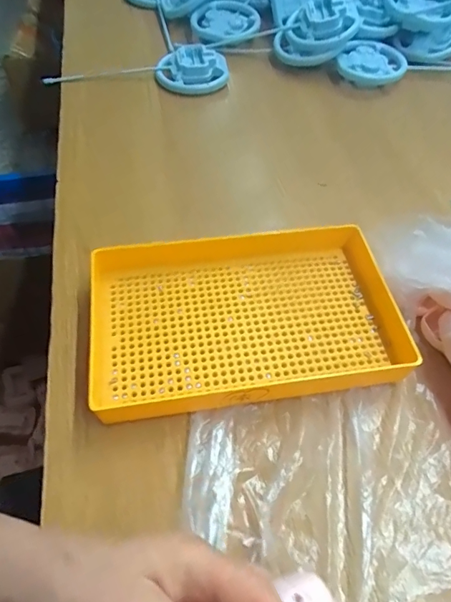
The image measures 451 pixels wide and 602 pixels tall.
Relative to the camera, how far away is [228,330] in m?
0.369

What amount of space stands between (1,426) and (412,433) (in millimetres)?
733

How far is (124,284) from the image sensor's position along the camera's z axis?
39.2 centimetres

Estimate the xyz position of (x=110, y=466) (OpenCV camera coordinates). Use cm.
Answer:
(-8.3, 11.9, 31.4)

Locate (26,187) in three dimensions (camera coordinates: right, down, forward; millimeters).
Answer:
(-463, -263, 1015)

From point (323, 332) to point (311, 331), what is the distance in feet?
0.034

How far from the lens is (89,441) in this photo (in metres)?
0.325

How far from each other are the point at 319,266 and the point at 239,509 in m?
0.225

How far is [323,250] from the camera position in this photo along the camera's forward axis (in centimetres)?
42.3

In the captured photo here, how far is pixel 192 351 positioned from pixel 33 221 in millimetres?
901

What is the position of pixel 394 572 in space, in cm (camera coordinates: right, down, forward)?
(10.9, 17.4, 28.1)

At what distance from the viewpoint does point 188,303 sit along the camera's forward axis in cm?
38.4

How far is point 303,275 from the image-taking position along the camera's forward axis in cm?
40.9

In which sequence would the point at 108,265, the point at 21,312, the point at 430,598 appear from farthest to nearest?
1. the point at 21,312
2. the point at 108,265
3. the point at 430,598

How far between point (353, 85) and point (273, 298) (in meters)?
0.424

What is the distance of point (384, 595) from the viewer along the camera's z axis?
0.273 m

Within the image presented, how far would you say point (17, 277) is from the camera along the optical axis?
0.685m

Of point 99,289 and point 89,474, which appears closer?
point 89,474

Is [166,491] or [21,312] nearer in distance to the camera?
[166,491]

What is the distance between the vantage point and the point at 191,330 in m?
0.368

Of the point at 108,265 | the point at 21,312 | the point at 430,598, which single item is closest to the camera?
the point at 430,598

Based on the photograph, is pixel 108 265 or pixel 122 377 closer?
pixel 122 377

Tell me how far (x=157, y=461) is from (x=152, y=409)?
4.0 cm
